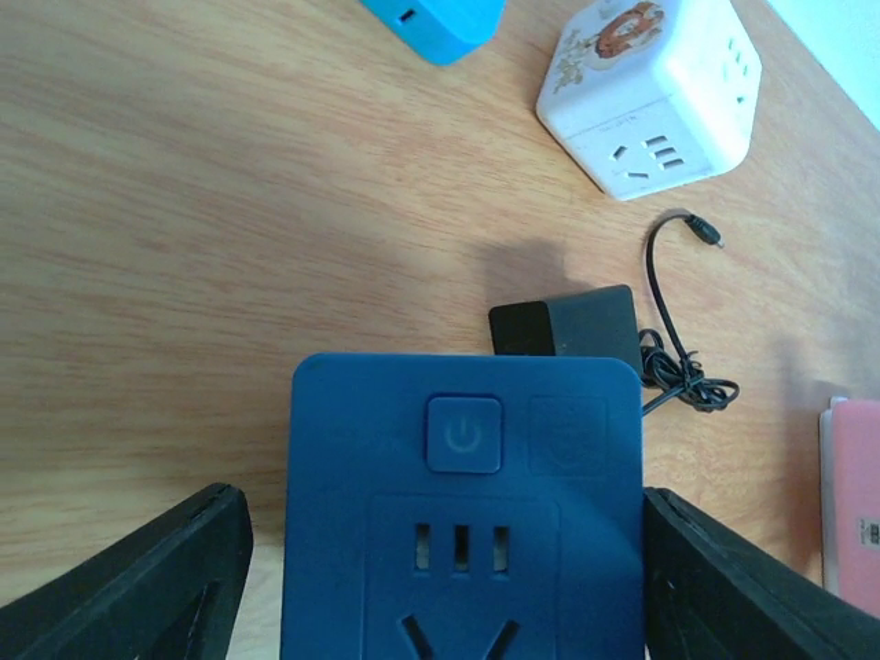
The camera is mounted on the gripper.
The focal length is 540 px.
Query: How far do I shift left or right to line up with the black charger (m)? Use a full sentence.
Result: The off-center distance of the black charger from the gripper centerline is 0.039 metres to the right.
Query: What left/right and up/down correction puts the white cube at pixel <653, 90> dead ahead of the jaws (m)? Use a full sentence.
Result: Lining the jaws up with the white cube at pixel <653, 90> requires a translation of 0.067 metres to the right and 0.065 metres up.
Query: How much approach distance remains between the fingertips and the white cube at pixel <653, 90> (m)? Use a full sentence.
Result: Depth-wise, along the approach, the white cube at pixel <653, 90> lies in front of the fingers by 0.117 metres.
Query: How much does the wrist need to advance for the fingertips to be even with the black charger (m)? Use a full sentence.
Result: For the fingertips to be even with the black charger, the arm must advance 0.080 metres.
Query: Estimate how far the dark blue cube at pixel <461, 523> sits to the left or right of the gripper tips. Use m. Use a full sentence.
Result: Taken left-right from the claw, the dark blue cube at pixel <461, 523> is located 0.003 metres to the right.
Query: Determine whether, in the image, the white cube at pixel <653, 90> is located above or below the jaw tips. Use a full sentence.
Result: In the image, the white cube at pixel <653, 90> is above the jaw tips.
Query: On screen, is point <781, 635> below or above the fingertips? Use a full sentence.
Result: Point <781, 635> appears below the fingertips in the camera image.
